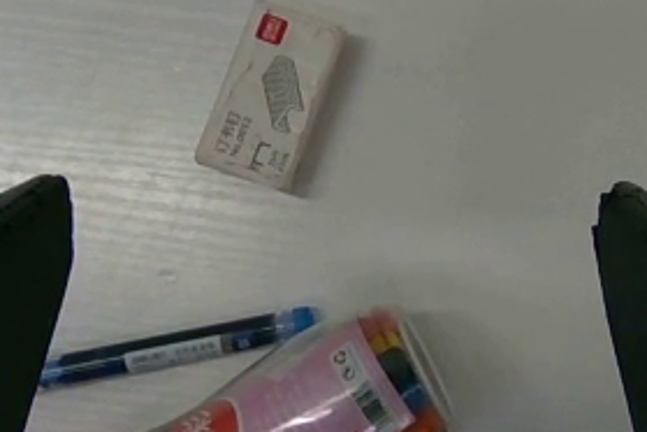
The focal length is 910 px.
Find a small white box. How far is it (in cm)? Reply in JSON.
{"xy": [265, 112], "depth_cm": 27.7}
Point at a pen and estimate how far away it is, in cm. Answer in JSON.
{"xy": [198, 344], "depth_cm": 27.2}
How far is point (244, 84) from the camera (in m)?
0.28
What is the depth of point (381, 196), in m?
0.28
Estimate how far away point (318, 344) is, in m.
0.24
